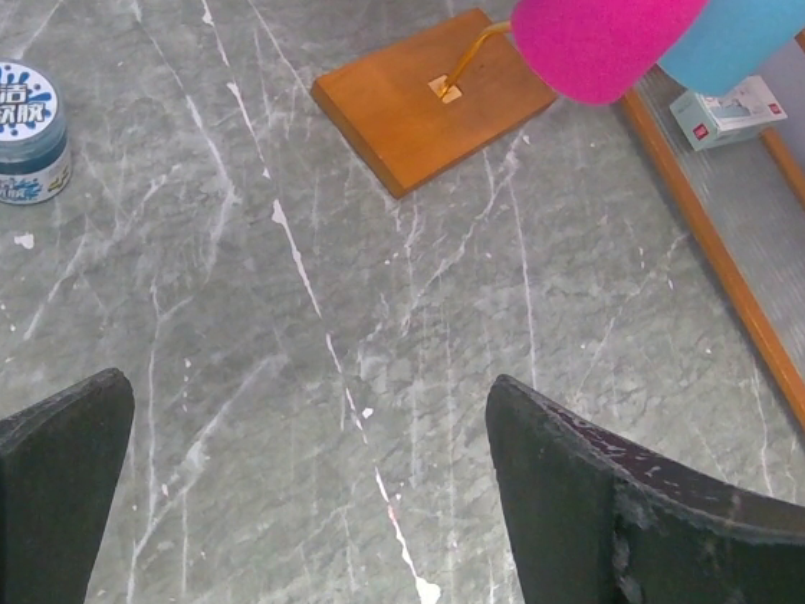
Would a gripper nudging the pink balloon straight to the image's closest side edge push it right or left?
right
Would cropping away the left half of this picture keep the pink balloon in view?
yes
